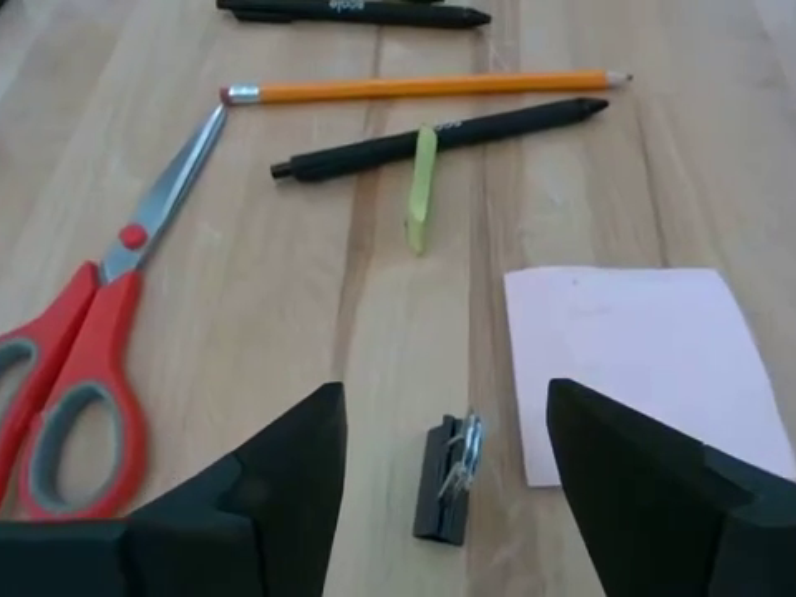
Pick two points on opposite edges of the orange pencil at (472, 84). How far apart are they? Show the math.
True size ≈ 18.6 cm
Edge pixels: (221, 96), (627, 78)
Apparent size = √((627 - 221)² + (96 - 78)²) = 406 px
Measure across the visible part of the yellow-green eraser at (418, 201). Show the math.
True size ≈ 4.9 cm
Edge pixels: (413, 249), (427, 127)
Apparent size = √((427 - 413)² + (249 - 127)²) = 123 px
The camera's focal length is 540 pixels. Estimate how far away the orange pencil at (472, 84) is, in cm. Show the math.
Distance = focal length × true size / apparent size = 540 × 18.6 / 406 = 24.7 cm
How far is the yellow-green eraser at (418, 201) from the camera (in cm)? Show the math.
Distance = focal length × true size / apparent size = 540 × 4.9 / 123 = 21.5 cm
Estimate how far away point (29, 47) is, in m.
0.287
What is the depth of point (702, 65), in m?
0.247
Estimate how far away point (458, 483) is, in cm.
16.2
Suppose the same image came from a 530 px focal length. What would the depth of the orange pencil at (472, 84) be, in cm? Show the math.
Distance = focal length × true size / apparent size = 530 × 18.6 / 406 = 24.3 cm
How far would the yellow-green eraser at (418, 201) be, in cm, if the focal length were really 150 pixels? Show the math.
Distance = focal length × true size / apparent size = 150 × 4.9 / 123 = 6.0 cm
